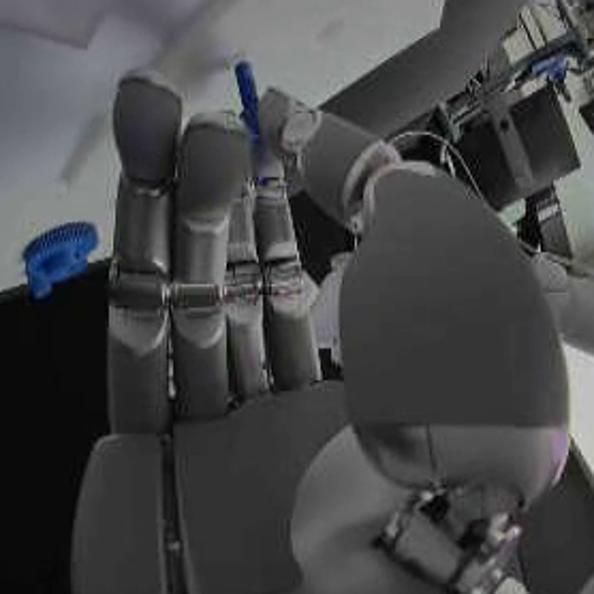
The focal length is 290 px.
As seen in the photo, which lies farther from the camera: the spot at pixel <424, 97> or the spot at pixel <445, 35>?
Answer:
the spot at pixel <424, 97>
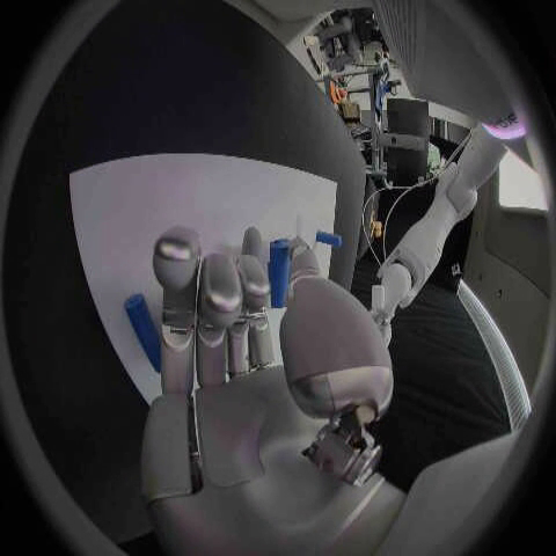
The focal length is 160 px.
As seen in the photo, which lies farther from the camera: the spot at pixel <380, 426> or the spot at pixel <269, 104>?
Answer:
the spot at pixel <380, 426>
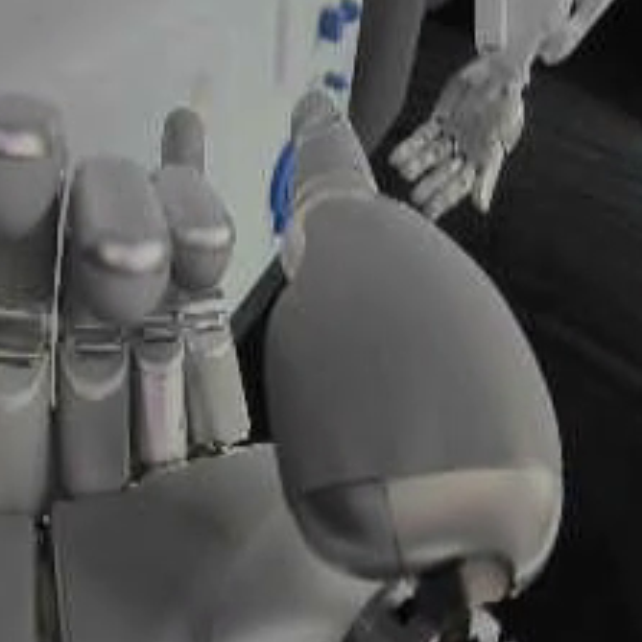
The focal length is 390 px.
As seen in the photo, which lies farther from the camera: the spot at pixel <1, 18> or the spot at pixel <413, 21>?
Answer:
the spot at pixel <413, 21>
